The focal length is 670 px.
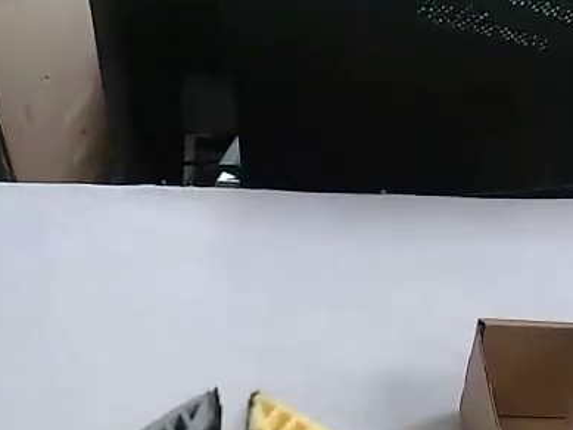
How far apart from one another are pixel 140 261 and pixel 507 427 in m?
0.190

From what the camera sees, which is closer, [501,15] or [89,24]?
[501,15]

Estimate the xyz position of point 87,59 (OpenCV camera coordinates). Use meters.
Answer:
(-0.238, -0.186, 0.808)

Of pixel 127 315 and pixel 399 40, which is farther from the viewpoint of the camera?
pixel 399 40

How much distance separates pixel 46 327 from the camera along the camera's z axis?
0.299 m

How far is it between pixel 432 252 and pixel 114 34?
2.043 ft

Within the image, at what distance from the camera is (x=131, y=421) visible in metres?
0.259

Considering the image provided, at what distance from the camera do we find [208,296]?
0.322m

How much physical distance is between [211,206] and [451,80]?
0.215 meters

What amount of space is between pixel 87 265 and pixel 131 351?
0.064m

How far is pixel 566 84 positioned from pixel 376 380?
0.313 m

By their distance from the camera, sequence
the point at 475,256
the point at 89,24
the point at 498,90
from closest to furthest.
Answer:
the point at 475,256, the point at 498,90, the point at 89,24

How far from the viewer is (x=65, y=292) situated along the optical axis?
0.317m

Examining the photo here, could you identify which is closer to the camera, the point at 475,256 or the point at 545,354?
the point at 545,354

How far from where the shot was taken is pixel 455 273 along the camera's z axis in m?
0.348

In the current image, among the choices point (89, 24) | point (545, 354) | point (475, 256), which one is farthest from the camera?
point (89, 24)

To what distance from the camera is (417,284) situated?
1.115 ft

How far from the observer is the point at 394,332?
1.020ft

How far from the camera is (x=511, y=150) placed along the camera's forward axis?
52.6 cm

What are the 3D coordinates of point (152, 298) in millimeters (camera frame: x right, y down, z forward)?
(-65, 40, 318)

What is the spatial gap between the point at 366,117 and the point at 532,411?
0.292 m

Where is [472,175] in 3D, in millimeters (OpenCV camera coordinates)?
(147, -30, 536)

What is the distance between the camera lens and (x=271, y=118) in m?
0.506
